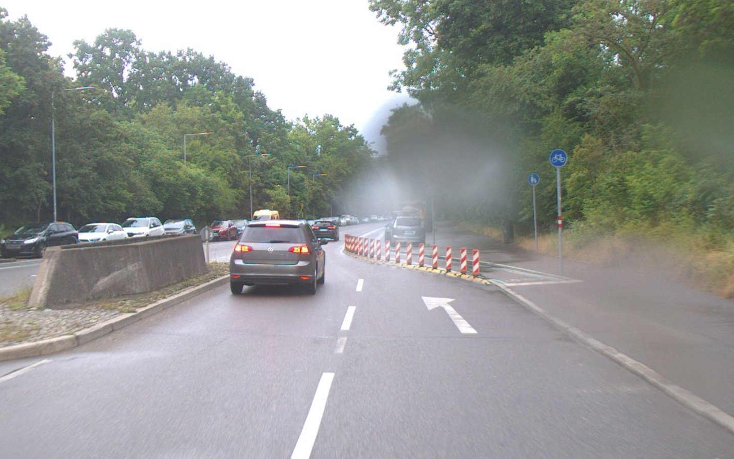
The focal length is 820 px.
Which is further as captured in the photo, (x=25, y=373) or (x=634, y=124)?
(x=634, y=124)

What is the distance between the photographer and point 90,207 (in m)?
49.3

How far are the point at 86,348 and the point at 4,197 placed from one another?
33296 millimetres

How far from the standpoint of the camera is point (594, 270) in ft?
70.4

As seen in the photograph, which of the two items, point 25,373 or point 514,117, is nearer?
point 25,373

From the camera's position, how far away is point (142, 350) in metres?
9.99

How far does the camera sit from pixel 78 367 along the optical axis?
867 cm

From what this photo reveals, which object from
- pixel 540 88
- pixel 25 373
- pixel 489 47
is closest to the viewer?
pixel 25 373

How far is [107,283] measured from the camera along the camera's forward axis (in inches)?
540

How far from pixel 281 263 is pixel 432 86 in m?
42.2

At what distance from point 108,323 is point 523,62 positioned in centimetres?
2964

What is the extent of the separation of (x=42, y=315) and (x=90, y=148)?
134 ft

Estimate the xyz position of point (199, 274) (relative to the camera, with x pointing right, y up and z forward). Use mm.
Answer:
(-3771, -951, 18453)

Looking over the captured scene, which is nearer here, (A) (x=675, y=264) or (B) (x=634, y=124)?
(A) (x=675, y=264)

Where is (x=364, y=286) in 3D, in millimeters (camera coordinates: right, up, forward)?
(-66, -1240, 18880)

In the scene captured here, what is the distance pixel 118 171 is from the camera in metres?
57.2

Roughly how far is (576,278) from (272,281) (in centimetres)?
780

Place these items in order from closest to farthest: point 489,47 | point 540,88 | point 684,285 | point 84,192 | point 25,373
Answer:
point 25,373 < point 684,285 < point 540,88 < point 489,47 < point 84,192

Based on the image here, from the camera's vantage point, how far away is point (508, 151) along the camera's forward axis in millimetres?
35387

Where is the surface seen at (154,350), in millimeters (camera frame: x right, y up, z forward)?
(-2570, -1388, 9929)

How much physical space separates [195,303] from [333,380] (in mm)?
7609

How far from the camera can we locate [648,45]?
94.1 ft

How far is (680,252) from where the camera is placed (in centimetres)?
1752
